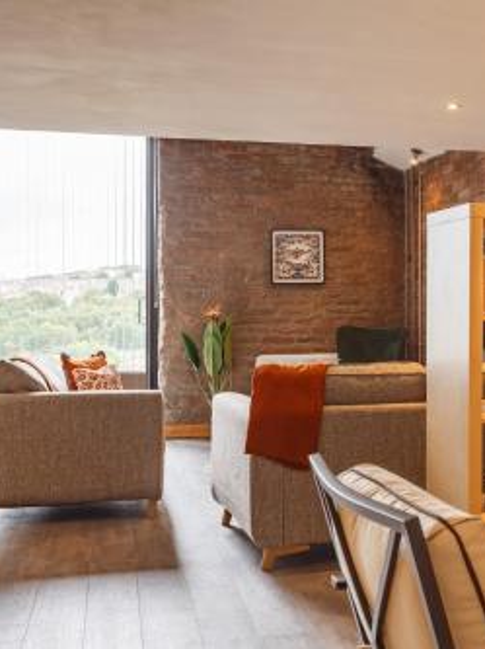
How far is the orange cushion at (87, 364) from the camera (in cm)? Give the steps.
Opposite edges: (61, 364), (108, 364)
True span ≈ 30.6 cm
Apparent span = 108 − 61 = 47 px
Focal length ≈ 900 px
Distance from the camera = focal length × true span / apparent span = 900 × 30.6 / 47 = 586.0 cm
